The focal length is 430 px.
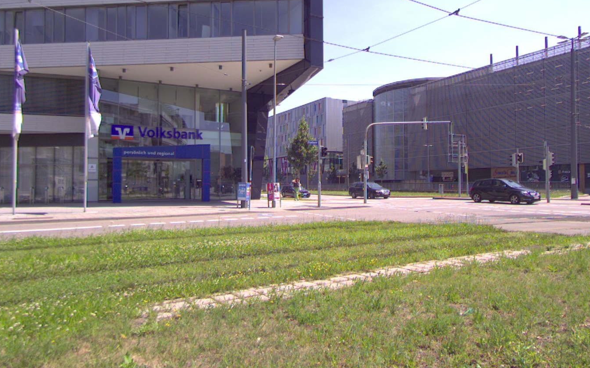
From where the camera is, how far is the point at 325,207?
21.4 meters

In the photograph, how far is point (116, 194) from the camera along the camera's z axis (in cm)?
2774

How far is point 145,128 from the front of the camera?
3080 centimetres

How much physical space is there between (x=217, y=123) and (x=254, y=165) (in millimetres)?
4388

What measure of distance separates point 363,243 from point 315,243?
104cm

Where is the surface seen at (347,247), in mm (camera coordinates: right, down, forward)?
(1061, 1224, 8722)

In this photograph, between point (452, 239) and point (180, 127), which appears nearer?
point (452, 239)

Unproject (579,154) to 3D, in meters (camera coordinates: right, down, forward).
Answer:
(44.51, -4.48, 66.95)

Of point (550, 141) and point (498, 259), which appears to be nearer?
point (498, 259)

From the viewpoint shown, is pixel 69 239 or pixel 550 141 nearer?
pixel 69 239

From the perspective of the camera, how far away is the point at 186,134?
32.3 meters

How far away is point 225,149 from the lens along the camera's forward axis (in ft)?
127

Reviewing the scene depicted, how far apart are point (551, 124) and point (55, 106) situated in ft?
236

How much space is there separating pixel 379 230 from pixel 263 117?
22.2 meters

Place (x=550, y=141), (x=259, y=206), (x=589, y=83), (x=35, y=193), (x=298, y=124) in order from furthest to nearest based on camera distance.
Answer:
(x=550, y=141) → (x=589, y=83) → (x=298, y=124) → (x=35, y=193) → (x=259, y=206)

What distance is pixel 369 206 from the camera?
2186cm

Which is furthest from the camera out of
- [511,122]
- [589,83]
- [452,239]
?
[511,122]

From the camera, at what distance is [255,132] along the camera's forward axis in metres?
32.0

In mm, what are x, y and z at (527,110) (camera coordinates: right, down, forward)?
(40162, -12198, 73928)

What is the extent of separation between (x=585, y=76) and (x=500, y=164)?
65.2 ft

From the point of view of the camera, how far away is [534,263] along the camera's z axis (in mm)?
7244

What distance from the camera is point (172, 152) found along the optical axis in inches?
1155

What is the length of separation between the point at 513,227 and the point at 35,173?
30287 millimetres
